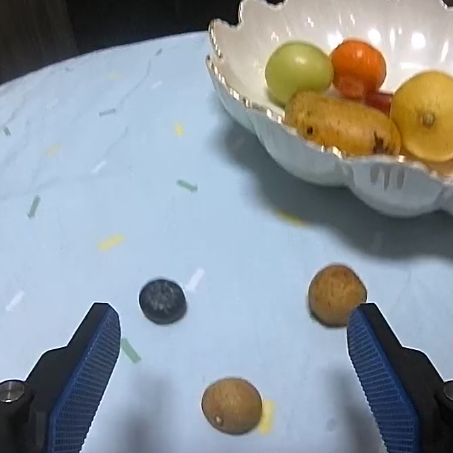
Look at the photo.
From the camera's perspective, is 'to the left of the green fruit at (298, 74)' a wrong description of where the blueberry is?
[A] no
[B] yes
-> [A] no
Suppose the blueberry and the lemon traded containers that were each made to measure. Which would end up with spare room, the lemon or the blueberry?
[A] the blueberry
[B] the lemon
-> [A] the blueberry
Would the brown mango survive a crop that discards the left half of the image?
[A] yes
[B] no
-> [A] yes
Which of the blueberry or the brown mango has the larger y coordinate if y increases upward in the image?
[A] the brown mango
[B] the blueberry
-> [A] the brown mango
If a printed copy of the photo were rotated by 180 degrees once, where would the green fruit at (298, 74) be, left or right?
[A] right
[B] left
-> [B] left
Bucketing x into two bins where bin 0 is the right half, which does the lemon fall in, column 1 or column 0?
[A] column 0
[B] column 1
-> [A] column 0
